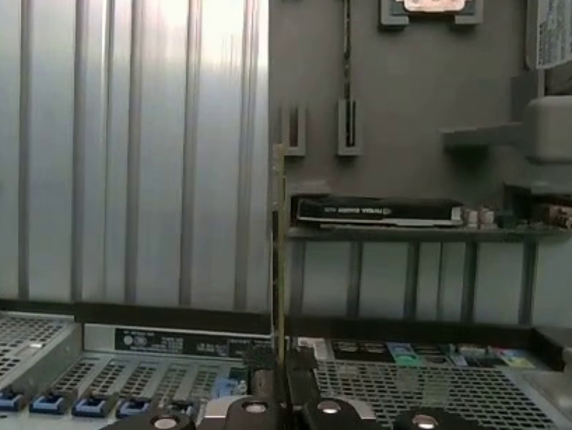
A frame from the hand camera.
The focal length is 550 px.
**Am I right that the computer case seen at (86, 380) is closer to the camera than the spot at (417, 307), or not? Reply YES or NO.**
YES

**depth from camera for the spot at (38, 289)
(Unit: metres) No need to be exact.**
Roughly 0.39 metres.

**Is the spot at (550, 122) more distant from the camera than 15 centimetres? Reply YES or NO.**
YES

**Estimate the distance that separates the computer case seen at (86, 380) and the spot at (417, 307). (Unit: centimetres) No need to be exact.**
22 centimetres

